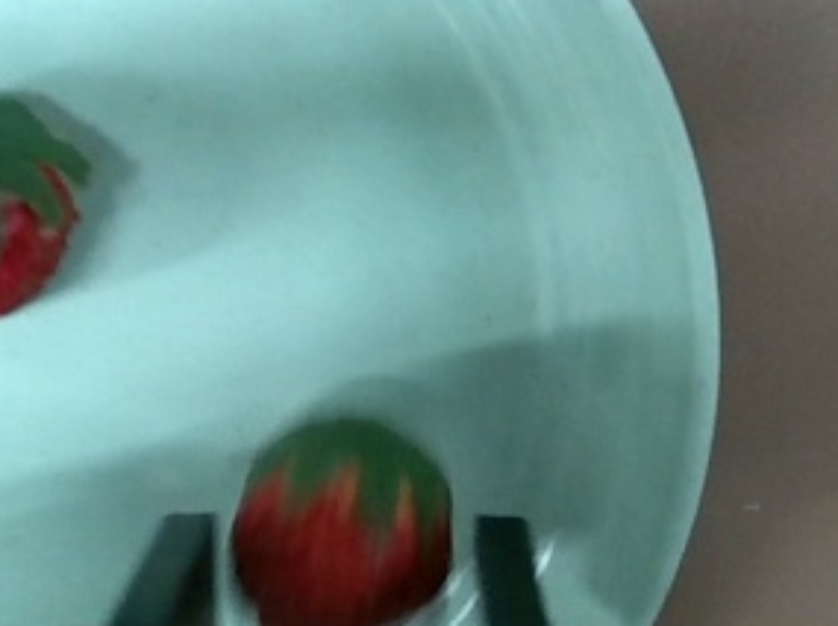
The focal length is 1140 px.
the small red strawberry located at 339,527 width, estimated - 0.030 m.
